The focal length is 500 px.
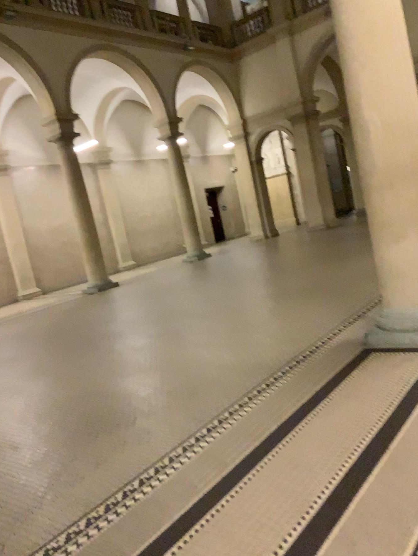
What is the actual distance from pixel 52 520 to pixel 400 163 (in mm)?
3410

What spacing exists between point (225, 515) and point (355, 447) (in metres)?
0.79

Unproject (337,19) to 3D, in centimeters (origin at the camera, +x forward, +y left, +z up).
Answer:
(386, -101, 204)

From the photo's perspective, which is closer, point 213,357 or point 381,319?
point 381,319

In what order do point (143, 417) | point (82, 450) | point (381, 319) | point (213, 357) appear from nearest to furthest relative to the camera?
point (82, 450) → point (143, 417) → point (381, 319) → point (213, 357)

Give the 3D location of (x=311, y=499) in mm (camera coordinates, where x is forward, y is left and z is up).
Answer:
(2277, -465, -1005)

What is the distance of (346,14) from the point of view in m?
3.84

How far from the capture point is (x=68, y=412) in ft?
13.7

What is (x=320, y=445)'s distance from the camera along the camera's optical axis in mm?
2744

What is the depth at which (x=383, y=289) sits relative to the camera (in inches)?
163

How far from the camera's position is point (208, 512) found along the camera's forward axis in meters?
2.36

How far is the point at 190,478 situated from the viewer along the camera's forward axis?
2.72 m

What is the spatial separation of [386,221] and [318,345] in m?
1.30

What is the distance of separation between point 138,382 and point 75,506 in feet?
6.12

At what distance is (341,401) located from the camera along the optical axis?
3.24 m

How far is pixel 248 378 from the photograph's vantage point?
13.4 feet

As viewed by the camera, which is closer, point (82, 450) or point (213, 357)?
point (82, 450)

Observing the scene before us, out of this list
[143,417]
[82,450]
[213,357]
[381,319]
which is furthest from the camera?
[213,357]

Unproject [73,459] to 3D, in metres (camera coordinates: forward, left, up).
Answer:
(3.27, 0.88, -1.19)

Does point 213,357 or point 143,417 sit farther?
point 213,357

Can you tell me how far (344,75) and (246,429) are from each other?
286 cm

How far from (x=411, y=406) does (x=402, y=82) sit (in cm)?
239

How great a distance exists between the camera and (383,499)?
218cm
